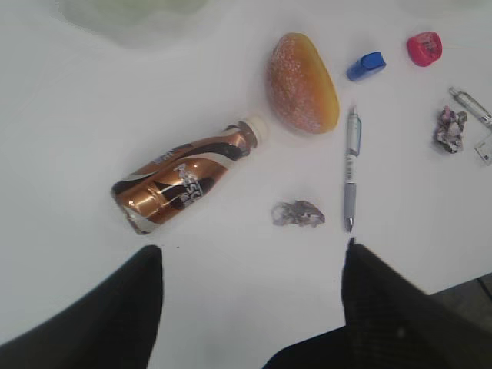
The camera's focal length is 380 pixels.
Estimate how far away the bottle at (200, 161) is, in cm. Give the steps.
Actual size ~ 16.4 cm
Opposite edges: (124, 213), (262, 121)
Apparent size = sqrt((262 - 124)**2 + (213 - 121)**2) = 166 px
Distance = focal length * actual size / apparent size = 380 * 16.4 / 166 = 37.5 cm
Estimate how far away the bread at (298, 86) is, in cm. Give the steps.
Actual size ~ 10.8 cm
Opposite edges: (281, 38), (316, 133)
Apparent size = sqrt((316 - 281)**2 + (133 - 38)**2) = 101 px
Distance = focal length * actual size / apparent size = 380 * 10.8 / 101 = 40.6 cm
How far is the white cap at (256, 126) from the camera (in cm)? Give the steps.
Actual size ~ 2.9 cm
Opposite edges: (250, 117), (266, 139)
Apparent size = sqrt((266 - 250)**2 + (139 - 117)**2) = 27 px
Distance = focal length * actual size / apparent size = 380 * 2.9 / 27 = 40.8 cm
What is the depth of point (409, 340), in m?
0.08
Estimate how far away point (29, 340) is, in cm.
6.9
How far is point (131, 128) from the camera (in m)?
0.41
